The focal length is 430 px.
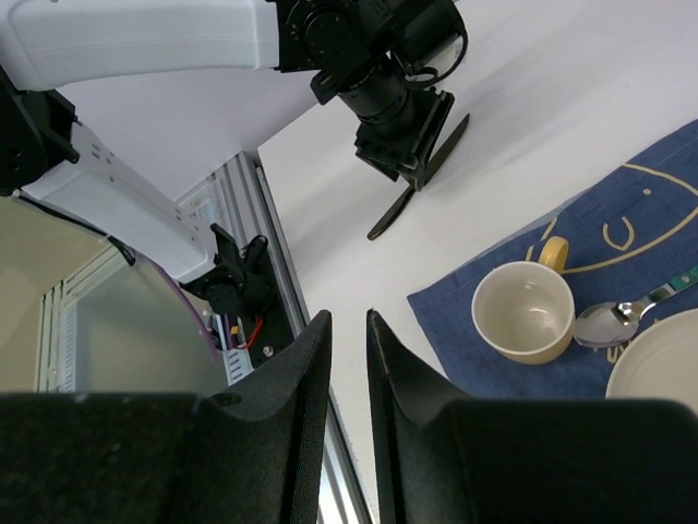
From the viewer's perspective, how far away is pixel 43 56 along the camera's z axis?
27.7cm

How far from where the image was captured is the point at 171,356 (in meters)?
0.678

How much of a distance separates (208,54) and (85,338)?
712 millimetres

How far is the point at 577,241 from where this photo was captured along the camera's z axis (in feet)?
1.446

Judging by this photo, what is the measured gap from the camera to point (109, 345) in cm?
76.7

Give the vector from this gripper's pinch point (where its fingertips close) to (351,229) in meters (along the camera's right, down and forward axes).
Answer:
(-0.002, -0.066, 0.452)

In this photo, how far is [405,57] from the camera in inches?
14.56

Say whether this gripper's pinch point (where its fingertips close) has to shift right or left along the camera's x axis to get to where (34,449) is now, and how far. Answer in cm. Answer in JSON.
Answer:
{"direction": "left", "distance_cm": 2.3}

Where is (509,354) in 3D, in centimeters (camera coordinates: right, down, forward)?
(12.8, 7.4, 35.0)

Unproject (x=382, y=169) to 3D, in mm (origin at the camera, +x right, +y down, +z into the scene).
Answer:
(34, -112, 505)

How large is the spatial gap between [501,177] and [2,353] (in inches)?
43.04

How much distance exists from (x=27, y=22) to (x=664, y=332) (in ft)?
1.727

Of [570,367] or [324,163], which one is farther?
[324,163]

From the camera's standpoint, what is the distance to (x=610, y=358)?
39.3cm

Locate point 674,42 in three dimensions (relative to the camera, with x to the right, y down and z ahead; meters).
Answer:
(0.365, -0.253, 0.481)

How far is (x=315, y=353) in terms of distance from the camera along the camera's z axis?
0.331 feet

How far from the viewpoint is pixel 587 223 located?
1.457 ft

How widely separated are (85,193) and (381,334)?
358 millimetres

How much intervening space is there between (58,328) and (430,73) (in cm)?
88.3

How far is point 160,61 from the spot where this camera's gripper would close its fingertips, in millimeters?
262

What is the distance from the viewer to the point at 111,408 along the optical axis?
0.034 metres

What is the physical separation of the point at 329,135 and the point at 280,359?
64.1 centimetres

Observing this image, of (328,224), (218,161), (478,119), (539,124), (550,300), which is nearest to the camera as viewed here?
(550,300)

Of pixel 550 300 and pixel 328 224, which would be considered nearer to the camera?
pixel 550 300

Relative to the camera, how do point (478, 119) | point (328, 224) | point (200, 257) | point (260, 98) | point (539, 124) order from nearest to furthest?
1. point (200, 257)
2. point (539, 124)
3. point (478, 119)
4. point (328, 224)
5. point (260, 98)

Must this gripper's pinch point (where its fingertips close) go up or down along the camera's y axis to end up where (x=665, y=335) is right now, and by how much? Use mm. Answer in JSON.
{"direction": "down", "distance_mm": 45}

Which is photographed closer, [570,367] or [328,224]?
[570,367]
